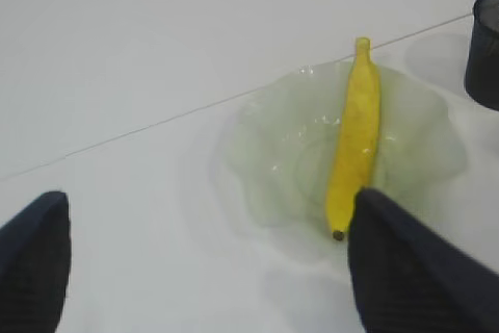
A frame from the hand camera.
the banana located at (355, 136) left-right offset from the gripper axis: right 15.2 cm
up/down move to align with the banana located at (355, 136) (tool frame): down 15.4 cm
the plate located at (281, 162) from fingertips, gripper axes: right 8.4 cm; down 19.7 cm; forward 38.8 cm
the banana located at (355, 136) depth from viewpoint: 51.5 cm
